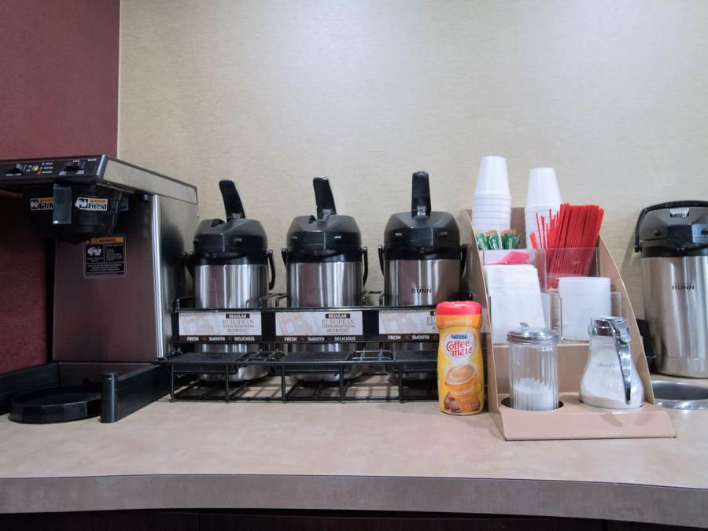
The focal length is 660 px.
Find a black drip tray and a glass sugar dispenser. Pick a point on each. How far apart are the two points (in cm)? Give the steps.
Black drip tray: pixel (57, 404), depth ≈ 107.0 cm
Glass sugar dispenser: pixel (533, 368), depth ≈ 102.3 cm
Difference across the image ≈ 76.9 cm
Depth difference = 107.0 − 102.3 = 4.7 cm
Total distance = √(difference across the image² + depth difference²) = √(76.9² + 4.7²) = 77.0 cm
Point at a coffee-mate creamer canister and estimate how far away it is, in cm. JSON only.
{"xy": [460, 358], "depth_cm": 106.7}
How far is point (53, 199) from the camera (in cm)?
110.2
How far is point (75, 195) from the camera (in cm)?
112.2
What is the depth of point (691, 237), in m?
1.26
